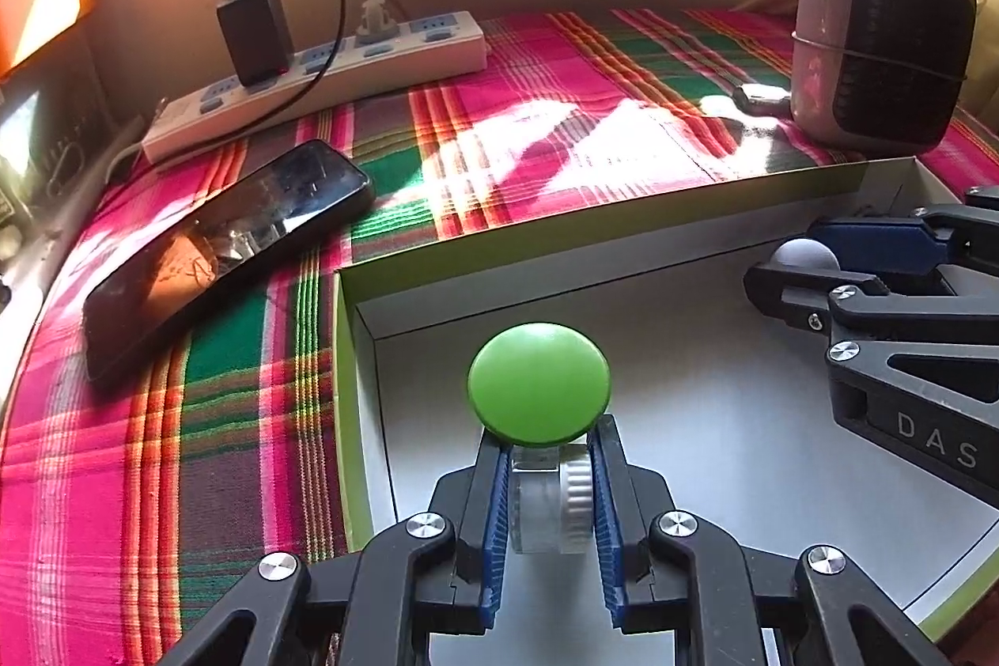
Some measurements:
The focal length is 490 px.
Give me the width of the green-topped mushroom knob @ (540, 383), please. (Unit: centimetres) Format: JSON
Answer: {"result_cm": 3.3}
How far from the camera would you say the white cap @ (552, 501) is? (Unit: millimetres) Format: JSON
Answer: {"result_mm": 94}
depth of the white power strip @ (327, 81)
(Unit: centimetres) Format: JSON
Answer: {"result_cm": 26.4}
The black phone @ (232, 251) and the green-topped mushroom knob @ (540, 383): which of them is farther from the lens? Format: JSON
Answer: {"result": "black phone"}
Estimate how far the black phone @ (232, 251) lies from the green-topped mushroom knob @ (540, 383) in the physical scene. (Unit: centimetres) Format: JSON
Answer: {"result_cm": 15.4}
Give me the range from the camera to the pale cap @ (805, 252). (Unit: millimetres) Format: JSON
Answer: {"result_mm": 142}
